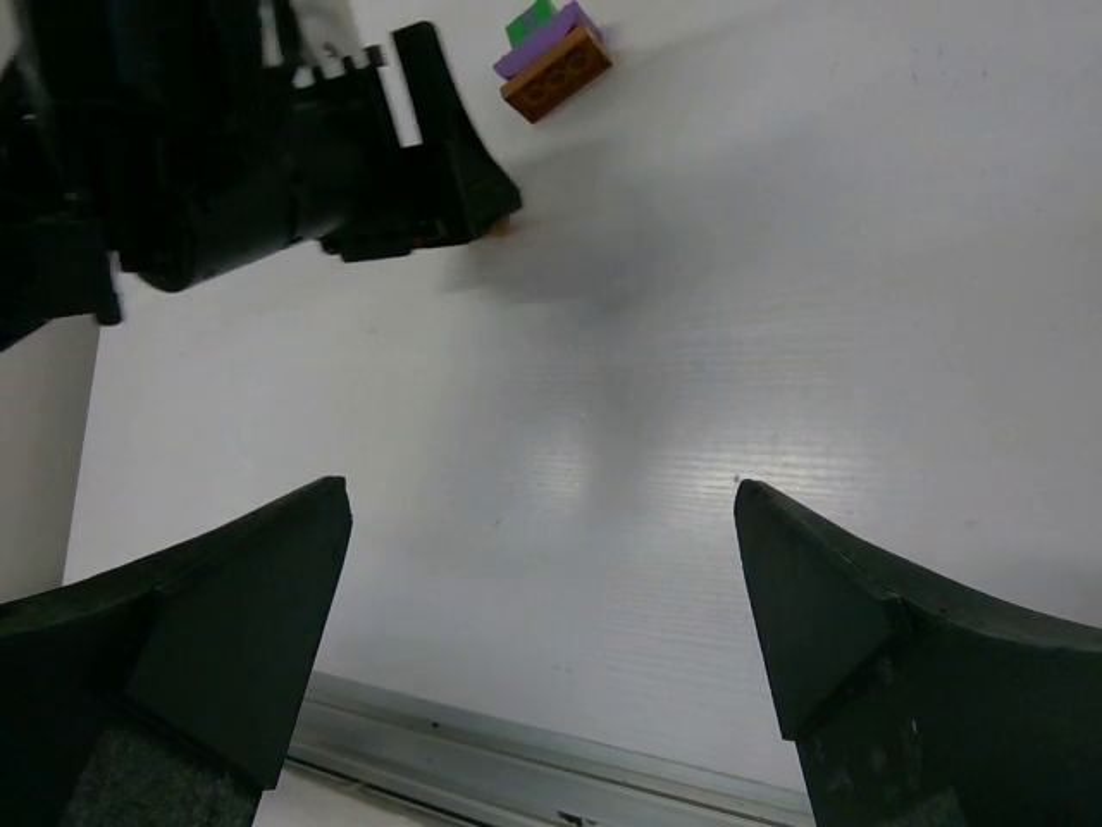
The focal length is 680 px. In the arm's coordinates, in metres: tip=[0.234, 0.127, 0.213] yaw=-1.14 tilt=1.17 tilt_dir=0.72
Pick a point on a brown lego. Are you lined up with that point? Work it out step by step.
Brown lego: at (579, 59)
Where the gripper would land if lowered vertically: (795, 526)
Error right in the image ≈ -0.101 m
Error up in the image ≈ 0.275 m
Image right, in the arm's axes = (cos(yaw), sin(yaw)) = (cos(-1.14), sin(-1.14)) = (0.418, -0.909)
Image up, in the arm's axes = (-sin(yaw), cos(yaw)) = (0.909, 0.418)
Move = error right · image right + error up · image up = -0.101 · (0.418, -0.909) + 0.275 · (0.909, 0.418) = (0.208, 0.207) m
New position = tip + move = (0.234, 0.127) + (0.208, 0.207) = (0.442, 0.334) m
Length of the move = √(0.208² + 0.207²) = 0.293 m
Lined up (within 0.02 m)? 0.293 ≥ 0.02, so no
